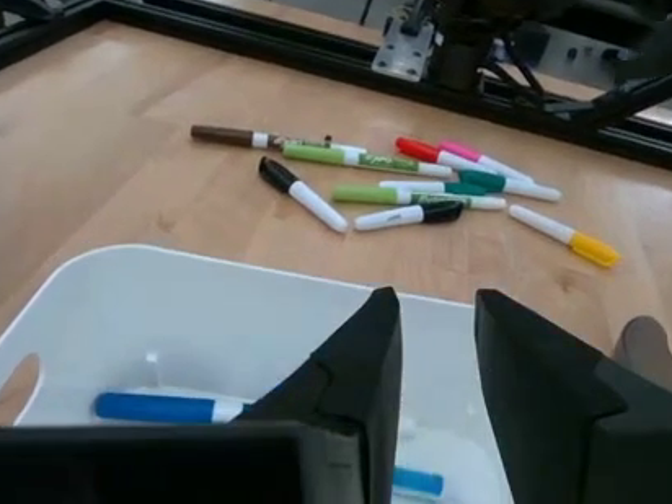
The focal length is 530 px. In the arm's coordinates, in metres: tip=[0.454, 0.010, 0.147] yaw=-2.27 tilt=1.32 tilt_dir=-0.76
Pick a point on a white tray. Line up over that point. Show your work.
White tray: at (229, 318)
Where the gripper would land: below the image
Gap right in the image ~ -0.054 m
Gap up in the image ~ 0.074 m
Image right, in the arm's axes = (cos(yaw), sin(yaw)) = (cos(-2.27), sin(-2.27)) = (-0.644, -0.765)
Image up, in the arm's axes = (-sin(yaw), cos(yaw)) = (0.765, -0.644)
Move = gap right * image right + gap up * image up = -0.054 * (-0.644, -0.765) + 0.074 * (0.765, -0.644) = (0.091, -0.006) m
Goal = tip + move = (0.454, 0.010) + (0.091, -0.006) = (0.545, 0.004) m
Distance to move = sqrt(0.091**2 + (-0.006)**2) = 0.091 m
Lined up to begin with (within 0.02 m)? 0.091 >= 0.02, so no
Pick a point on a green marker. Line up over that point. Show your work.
Green marker: at (299, 152)
Where the gripper would land: below the image
Gap right in the image ~ -0.049 m
Gap up in the image ~ 0.283 m
Image right, in the arm's axes = (cos(yaw), sin(yaw)) = (cos(-2.27), sin(-2.27)) = (-0.644, -0.765)
Image up, in the arm's axes = (-sin(yaw), cos(yaw)) = (0.765, -0.644)
Move = gap right * image right + gap up * image up = -0.049 * (-0.644, -0.765) + 0.283 * (0.765, -0.644) = (0.248, -0.145) m
Goal = tip + move = (0.454, 0.010) + (0.248, -0.145) = (0.702, -0.135) m
Distance to move = sqrt(0.248**2 + (-0.145)**2) = 0.287 m
Lined up to begin with (within 0.02 m)? 0.287 >= 0.02, so no
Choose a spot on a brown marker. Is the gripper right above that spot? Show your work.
Brown marker: at (207, 134)
Where the gripper would land: below the image
Gap right in the image ~ -0.119 m
Gap up in the image ~ 0.286 m
Image right, in the arm's axes = (cos(yaw), sin(yaw)) = (cos(-2.27), sin(-2.27)) = (-0.644, -0.765)
Image up, in the arm's axes = (-sin(yaw), cos(yaw)) = (0.765, -0.644)
Move = gap right * image right + gap up * image up = -0.119 * (-0.644, -0.765) + 0.286 * (0.765, -0.644) = (0.295, -0.093) m
Goal = tip + move = (0.454, 0.010) + (0.295, -0.093) = (0.749, -0.083) m
Distance to move = sqrt(0.295**2 + (-0.093)**2) = 0.309 m
Lined up (within 0.02 m)? 0.309 >= 0.02, so no
